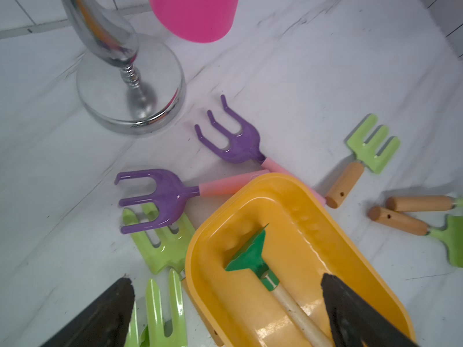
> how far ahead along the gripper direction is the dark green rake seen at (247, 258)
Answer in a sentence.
To be level with the dark green rake seen at (247, 258), the gripper must still advance 11.3 centimeters.
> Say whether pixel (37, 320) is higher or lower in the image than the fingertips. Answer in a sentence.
Pixel (37, 320) is lower in the image.
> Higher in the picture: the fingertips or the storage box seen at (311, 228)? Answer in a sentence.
In the picture, the storage box seen at (311, 228) appears higher than the fingertips.
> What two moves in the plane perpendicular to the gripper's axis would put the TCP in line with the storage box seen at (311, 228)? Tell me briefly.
Move the gripper 11.5 centimeters right and 8.4 centimeters down.
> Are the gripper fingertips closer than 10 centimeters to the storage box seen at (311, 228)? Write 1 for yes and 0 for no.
0
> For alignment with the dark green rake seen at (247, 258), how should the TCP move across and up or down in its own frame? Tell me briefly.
Move the gripper 3.3 centimeters right and 11.3 centimeters down.
